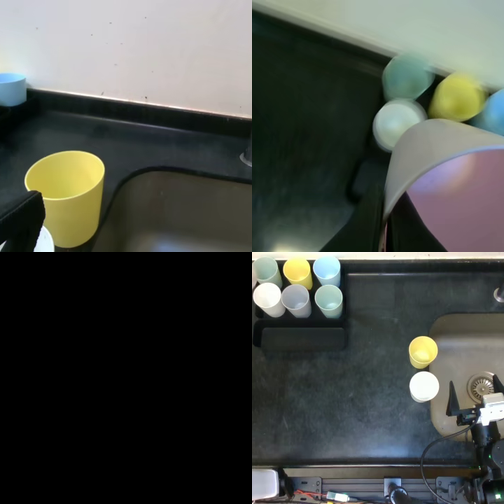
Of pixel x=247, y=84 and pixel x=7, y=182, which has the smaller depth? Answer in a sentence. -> Pixel x=7, y=182 is closer.
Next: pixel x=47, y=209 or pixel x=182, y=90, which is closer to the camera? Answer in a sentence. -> Pixel x=47, y=209 is closest.
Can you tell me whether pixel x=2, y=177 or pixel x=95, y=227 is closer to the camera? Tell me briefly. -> Pixel x=95, y=227.
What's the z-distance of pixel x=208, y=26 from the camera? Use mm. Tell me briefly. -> 399mm from the camera.
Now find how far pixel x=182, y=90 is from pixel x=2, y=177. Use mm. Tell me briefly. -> Best guess: 345mm.
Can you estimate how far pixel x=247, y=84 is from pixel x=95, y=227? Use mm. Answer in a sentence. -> I'd say 370mm.
